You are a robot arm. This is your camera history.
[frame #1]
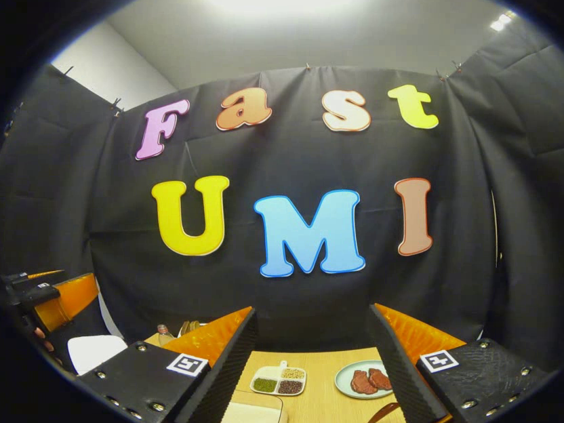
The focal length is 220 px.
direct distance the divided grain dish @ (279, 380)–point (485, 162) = 1154 millimetres
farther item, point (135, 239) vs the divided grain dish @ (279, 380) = point (135, 239)
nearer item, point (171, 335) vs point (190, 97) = point (171, 335)
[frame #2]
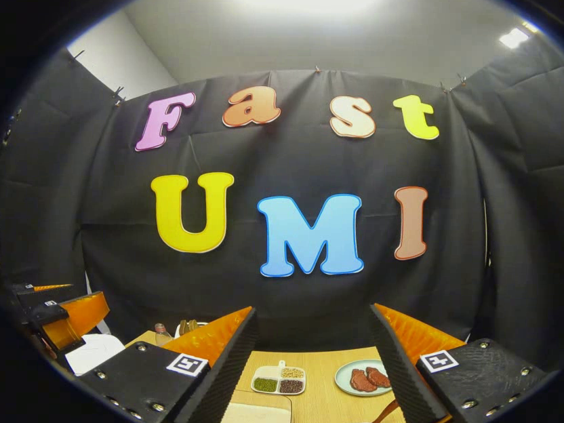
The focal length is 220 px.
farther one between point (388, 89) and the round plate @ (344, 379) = point (388, 89)
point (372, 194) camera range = 733 millimetres
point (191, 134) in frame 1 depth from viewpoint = 827 millimetres
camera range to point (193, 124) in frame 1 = 836 millimetres
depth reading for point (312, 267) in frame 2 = 718 millimetres
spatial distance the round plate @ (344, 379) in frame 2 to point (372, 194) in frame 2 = 722 millimetres
